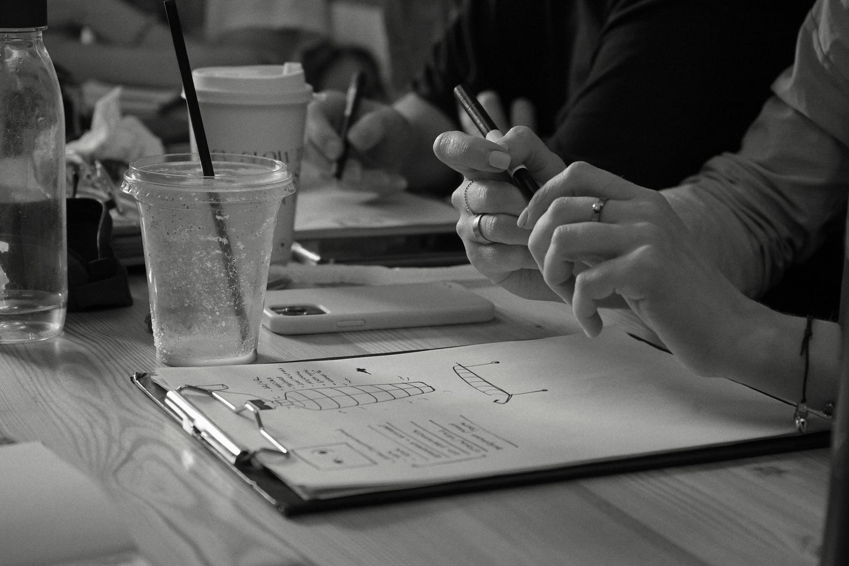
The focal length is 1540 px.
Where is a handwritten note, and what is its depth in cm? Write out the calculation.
Location: (475, 411)
Edges: (165, 385), (786, 405)
Size in the image = √((786 - 165)² + (405 - 385)²) = 621 px
True size ≈ 30.1 cm
Distance from the camera = focal length × true size / size in the image = 1540 × 30.1 / 621 = 74.6 cm
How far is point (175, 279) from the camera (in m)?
0.801
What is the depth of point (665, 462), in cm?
70.4
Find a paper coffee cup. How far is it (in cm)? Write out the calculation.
Location: (257, 122)
Edges: (237, 66), (289, 257)
Size in the image = √((289 - 237)² + (257 - 66)²) = 198 px
True size ≈ 12.6 cm
Distance from the camera = focal length × true size / size in the image = 1540 × 12.6 / 198 = 98.0 cm
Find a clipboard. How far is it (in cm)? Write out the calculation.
Location: (457, 486)
Edges: (131, 379), (824, 445)
Size in the image = √((824 - 131)² + (445 - 379)²) = 696 px
True size ≈ 31.2 cm
Distance from the camera = focal length × true size / size in the image = 1540 × 31.2 / 696 = 69.0 cm
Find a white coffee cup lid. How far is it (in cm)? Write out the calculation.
Location: (252, 85)
Edges: (183, 93), (312, 87)
Size in the image = √((312 - 183)² + (93 - 87)²) = 129 px
True size ≈ 8.2 cm
Distance from the camera = focal length × true size / size in the image = 1540 × 8.2 / 129 = 97.9 cm
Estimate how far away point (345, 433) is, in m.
0.709
